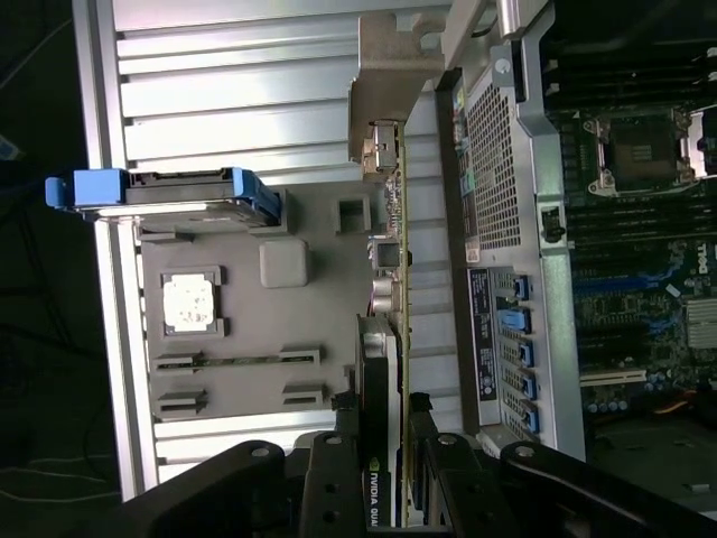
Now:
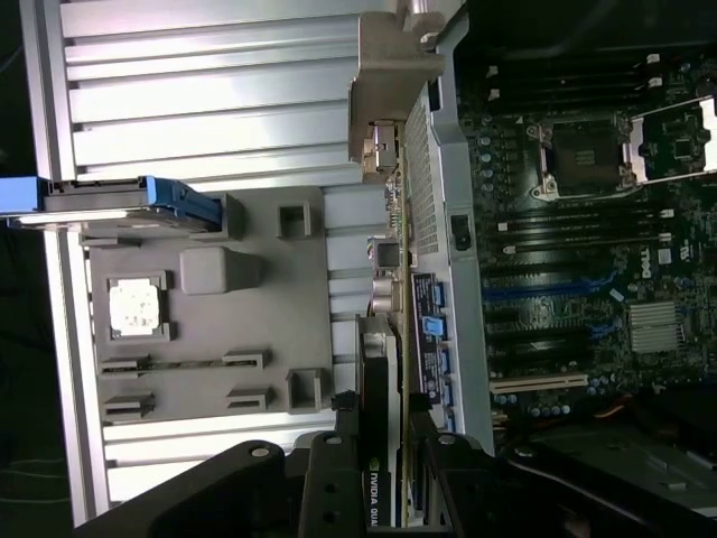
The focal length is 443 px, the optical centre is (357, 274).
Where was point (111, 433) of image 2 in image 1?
[162, 430]
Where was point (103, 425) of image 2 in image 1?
[154, 422]
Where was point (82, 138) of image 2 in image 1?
[132, 132]
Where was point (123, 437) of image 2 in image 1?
[175, 434]
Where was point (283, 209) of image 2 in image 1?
[341, 203]
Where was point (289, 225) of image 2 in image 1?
[346, 220]
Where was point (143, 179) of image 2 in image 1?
[228, 171]
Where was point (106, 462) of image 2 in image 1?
[157, 459]
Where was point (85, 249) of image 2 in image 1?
[137, 244]
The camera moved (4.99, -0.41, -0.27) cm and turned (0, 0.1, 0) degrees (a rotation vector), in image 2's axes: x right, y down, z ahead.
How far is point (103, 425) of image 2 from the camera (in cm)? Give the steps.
Same point in image 1: (154, 422)
Lens distortion: small
With the camera's turn undone = (154, 422) rotated by (0, -0.1, 0) degrees = (153, 422)
Disparity in x = 153 - 103 = 50 px
Pixels from centre = 153 - 357 = -204 px
Depth = (focal length · move right - pixels from centre · move ahead) / disparity = (443 · 4.99 - (-204) · (-0.27)) / 50 = (2210.57 - 55.08) / 50 = 2155.49 / 50 = 43.1 cm
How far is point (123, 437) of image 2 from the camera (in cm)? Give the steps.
Same point in image 1: (175, 434)
Lens distortion: small
With the camera's turn undone = (175, 434) rotated by (0, -0.1, 0) degrees = (174, 434)
Disparity in x = 174 - 123 = 51 px
Pixels from centre = 174 - 357 = -183 px
Depth = (focal length · move right - pixels from centre · move ahead) / disparity = (443 · 4.99 - (-183) · (-0.27)) / 51 = (2210.57 - 49.41) / 51 = 2161.16 / 51 = 42.4 cm
